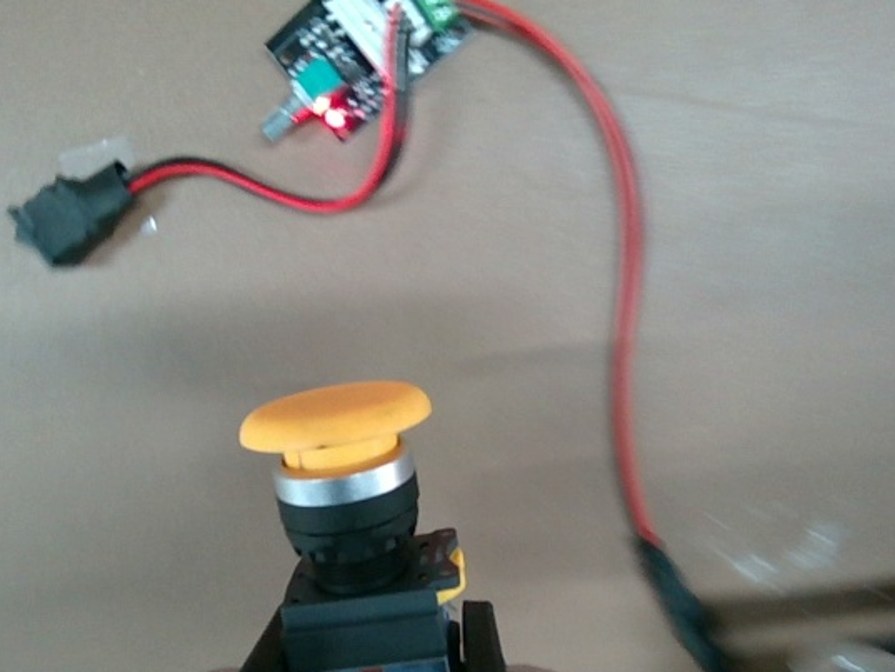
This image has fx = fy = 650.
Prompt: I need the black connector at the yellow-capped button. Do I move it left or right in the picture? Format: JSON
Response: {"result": "right"}

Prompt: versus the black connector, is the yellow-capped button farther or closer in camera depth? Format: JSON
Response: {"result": "closer"}

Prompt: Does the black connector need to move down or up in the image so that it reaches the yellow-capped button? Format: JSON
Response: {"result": "down"}

